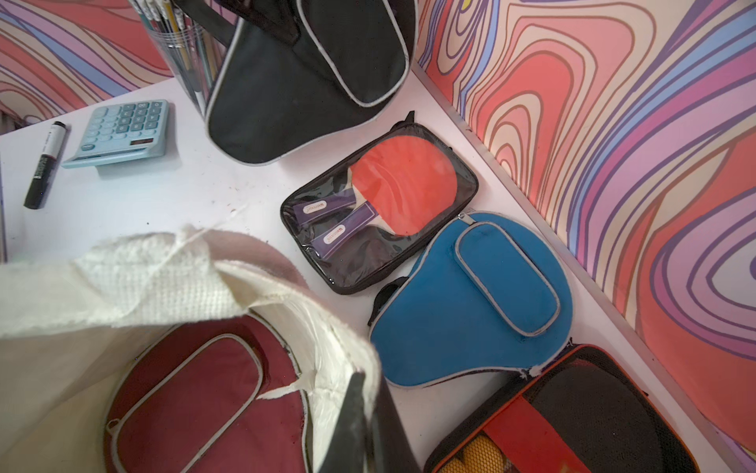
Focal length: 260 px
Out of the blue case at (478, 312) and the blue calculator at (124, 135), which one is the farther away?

the blue calculator

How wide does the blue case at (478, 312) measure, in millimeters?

253 millimeters

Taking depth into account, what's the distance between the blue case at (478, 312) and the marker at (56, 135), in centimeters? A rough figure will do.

70 centimeters

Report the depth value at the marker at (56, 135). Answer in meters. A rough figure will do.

0.43 meters

